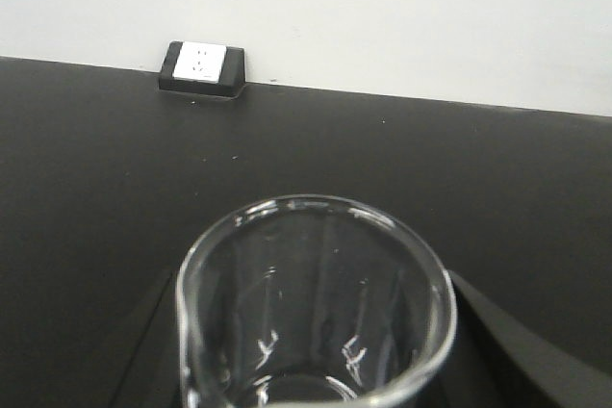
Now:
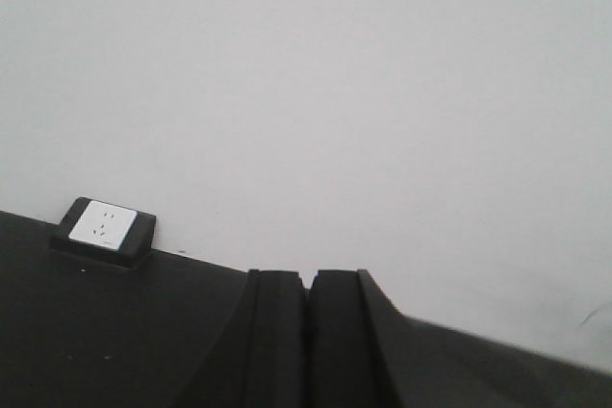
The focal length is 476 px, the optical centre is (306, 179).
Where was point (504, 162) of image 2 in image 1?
out of view
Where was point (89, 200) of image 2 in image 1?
[181, 43]
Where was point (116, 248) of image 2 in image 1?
[216, 80]
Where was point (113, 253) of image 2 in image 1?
[214, 85]
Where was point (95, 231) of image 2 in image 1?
[194, 68]
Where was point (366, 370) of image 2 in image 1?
on the gripper
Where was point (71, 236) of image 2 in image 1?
[175, 75]
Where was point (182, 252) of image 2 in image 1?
[274, 81]
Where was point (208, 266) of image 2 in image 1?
[300, 89]
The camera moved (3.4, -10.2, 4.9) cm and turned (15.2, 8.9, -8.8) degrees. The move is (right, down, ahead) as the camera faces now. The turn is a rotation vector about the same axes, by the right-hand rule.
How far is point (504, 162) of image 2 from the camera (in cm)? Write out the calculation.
Match in image 1: out of view, so can't triangulate
Depth ≈ 83.1 cm
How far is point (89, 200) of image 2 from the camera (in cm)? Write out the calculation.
Match in image 1: (181, 43)
Lens distortion: small
Without the rotation = (181, 43) rotated by (-15.2, -8.9, 8.8) degrees = (119, 146)
Disparity in y = 146 - 200 = -54 px
Pixels from centre = 146 - 179 = -33 px
Depth = (focal length × move down - pixels from centre × move ahead) / disparity = (476 × (-10.2) - (-33) × 4.9) / (-54) = (-4855.2 - (-161.7)) / (-54) = -4693.5 / (-54) = 86.9 cm
